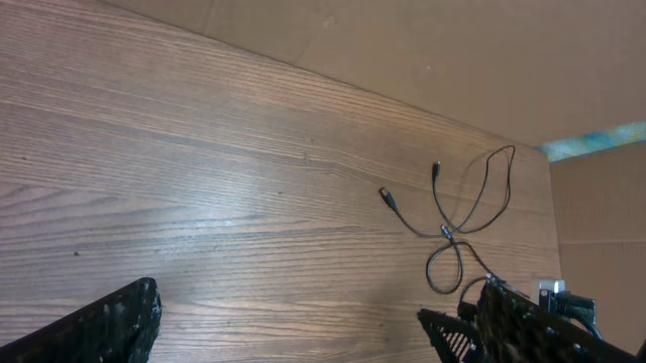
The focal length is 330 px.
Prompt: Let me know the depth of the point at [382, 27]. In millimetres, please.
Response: Its depth is about 462 millimetres.

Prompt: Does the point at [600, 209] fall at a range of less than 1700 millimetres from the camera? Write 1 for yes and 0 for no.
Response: 1

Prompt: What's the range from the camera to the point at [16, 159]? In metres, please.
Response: 0.361 metres.

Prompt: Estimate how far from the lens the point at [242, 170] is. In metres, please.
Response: I'd estimate 0.479 metres.

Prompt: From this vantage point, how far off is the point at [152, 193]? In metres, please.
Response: Somewhere near 0.419 metres.

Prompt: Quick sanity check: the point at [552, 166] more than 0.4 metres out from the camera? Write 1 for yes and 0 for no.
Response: 1

